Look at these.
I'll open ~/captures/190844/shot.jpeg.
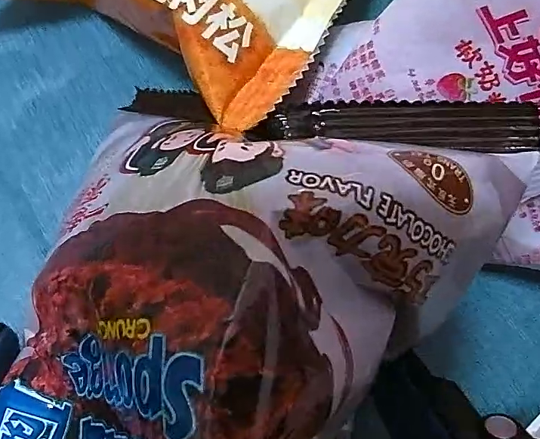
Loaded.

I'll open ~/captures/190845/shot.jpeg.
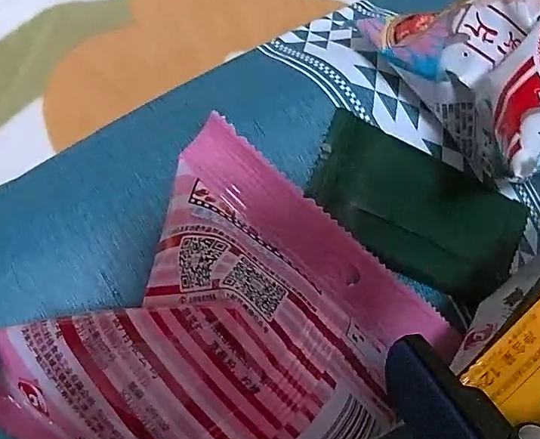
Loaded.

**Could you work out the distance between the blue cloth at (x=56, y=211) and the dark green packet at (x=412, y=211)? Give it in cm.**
about 13.5 centimeters

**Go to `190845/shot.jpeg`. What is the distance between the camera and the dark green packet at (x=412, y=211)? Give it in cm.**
about 17.3 centimeters

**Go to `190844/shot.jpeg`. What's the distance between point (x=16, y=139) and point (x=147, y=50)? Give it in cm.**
about 5.0 centimeters

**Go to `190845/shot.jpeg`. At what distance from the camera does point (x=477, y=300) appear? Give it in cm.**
about 17.0 centimeters

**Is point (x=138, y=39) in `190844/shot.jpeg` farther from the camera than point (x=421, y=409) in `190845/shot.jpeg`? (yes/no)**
yes

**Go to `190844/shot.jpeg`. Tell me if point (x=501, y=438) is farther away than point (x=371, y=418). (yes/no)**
no

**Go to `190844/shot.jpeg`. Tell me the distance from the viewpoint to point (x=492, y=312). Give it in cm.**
about 12.1 centimeters

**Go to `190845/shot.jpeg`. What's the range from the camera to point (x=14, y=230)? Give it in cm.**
about 15.8 centimeters

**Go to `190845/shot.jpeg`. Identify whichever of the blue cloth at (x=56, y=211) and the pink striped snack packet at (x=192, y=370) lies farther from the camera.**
the blue cloth

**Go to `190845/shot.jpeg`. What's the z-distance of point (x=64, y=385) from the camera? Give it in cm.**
about 11.9 centimeters

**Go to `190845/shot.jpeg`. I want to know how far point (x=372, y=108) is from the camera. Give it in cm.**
about 18.4 centimeters

